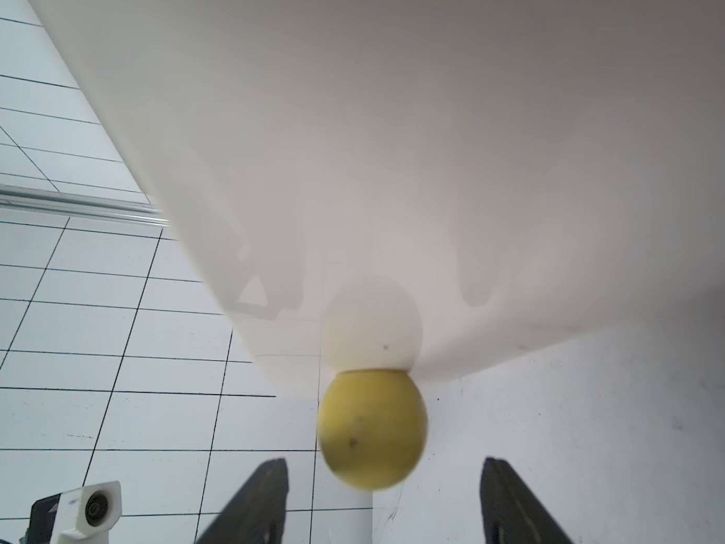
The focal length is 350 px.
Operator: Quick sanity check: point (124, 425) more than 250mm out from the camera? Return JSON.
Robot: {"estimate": true}
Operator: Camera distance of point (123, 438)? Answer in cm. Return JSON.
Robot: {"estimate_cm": 57.6}
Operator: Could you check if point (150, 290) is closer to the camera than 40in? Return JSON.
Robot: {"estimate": true}
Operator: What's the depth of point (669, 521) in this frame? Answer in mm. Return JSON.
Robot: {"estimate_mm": 110}
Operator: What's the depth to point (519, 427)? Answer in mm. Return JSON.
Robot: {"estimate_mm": 201}
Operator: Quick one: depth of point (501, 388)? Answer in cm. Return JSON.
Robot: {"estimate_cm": 22.9}
